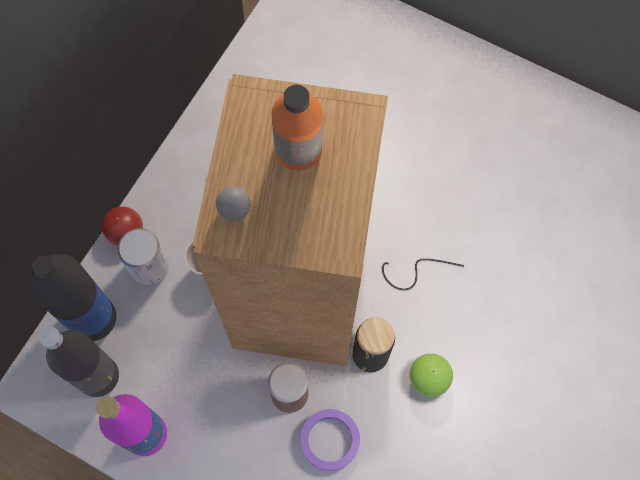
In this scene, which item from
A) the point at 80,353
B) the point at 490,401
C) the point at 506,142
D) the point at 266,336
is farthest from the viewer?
the point at 506,142

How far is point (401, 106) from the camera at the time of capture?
1.739 meters

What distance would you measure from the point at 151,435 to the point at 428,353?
49.4cm

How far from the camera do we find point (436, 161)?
169.9 centimetres

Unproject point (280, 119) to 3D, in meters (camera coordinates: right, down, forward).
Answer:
(-0.046, -0.140, 1.010)

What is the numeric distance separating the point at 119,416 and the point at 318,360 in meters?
0.410

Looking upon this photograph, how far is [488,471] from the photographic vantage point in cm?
150.1

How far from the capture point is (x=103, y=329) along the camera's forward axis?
1543 mm

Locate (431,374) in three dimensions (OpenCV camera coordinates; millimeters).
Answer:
(191, 230, 1487)

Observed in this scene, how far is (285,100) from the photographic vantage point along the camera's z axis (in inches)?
38.74

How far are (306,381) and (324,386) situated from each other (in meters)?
0.125

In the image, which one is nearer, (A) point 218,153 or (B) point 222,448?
(A) point 218,153

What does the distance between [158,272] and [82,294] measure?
8.48 inches

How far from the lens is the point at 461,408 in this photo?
5.043 feet

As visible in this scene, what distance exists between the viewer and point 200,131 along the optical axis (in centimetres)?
171.7

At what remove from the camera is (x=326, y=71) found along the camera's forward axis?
1.765 m

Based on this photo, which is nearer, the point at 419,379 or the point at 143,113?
the point at 419,379
